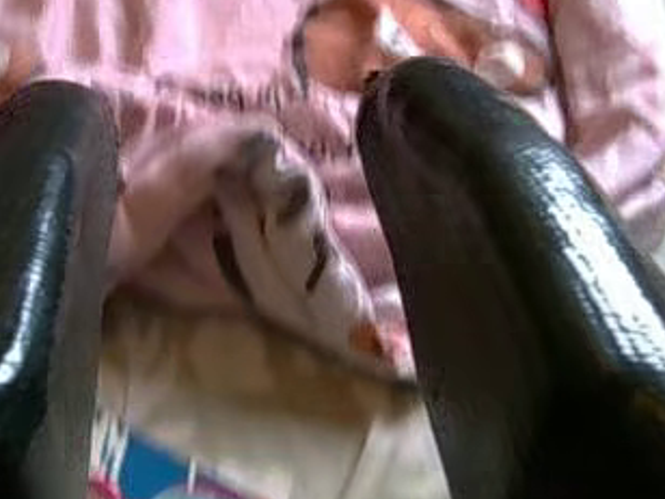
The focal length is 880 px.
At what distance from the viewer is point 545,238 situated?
6.6cm

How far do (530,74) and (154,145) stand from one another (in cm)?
32.0

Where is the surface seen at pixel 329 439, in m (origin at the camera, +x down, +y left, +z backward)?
(0.099, 0.003, -0.466)

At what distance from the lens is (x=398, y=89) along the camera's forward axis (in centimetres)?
9.1

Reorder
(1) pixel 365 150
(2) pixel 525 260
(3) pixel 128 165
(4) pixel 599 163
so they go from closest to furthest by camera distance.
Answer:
(2) pixel 525 260 < (1) pixel 365 150 < (3) pixel 128 165 < (4) pixel 599 163

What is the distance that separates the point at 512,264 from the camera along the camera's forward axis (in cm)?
6.6

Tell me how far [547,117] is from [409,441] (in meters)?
0.27

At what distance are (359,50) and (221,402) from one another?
0.980ft

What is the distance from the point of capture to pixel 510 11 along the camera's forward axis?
0.71 metres

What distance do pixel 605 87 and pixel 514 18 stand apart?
120 millimetres

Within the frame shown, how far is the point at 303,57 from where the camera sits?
25.23 inches

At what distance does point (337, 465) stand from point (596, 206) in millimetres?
404

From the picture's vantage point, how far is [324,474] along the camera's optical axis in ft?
1.49

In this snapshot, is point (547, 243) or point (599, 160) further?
point (599, 160)

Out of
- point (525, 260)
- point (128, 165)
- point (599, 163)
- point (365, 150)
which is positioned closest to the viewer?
point (525, 260)

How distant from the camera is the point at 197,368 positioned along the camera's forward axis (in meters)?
0.48

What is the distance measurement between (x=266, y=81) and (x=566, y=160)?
1.838 ft

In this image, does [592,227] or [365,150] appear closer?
[592,227]

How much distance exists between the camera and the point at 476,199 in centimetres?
7.1

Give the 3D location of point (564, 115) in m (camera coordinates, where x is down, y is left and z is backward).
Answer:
(-0.098, -0.167, -0.635)

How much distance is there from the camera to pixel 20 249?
62 mm

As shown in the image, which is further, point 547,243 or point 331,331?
point 331,331

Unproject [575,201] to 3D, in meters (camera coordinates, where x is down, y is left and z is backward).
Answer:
(-0.004, -0.019, -0.069)
